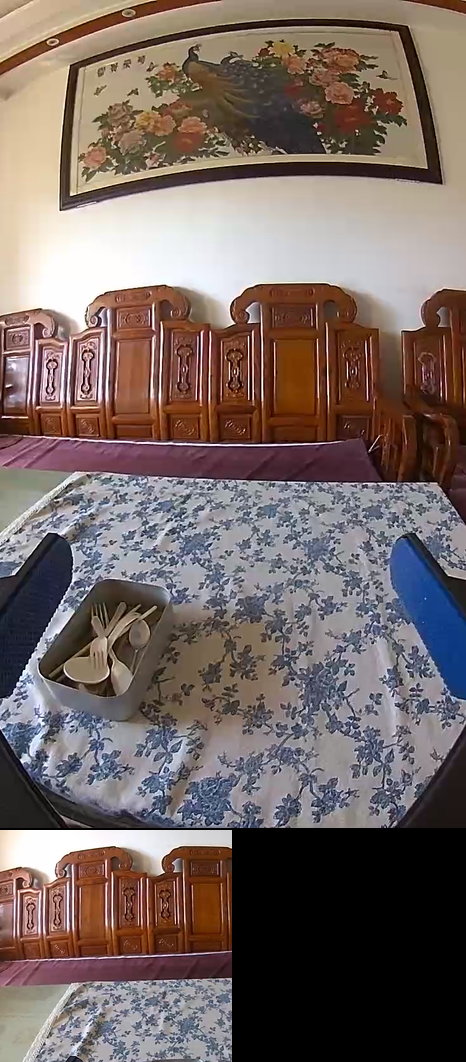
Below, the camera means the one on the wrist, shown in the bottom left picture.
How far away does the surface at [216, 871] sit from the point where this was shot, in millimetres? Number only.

1475

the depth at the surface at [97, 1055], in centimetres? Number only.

61.5

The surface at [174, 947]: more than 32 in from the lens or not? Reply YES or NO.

YES

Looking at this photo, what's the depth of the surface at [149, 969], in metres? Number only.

1.359

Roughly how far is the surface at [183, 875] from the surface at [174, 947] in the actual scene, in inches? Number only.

17.3

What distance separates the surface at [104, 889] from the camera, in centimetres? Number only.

165.1

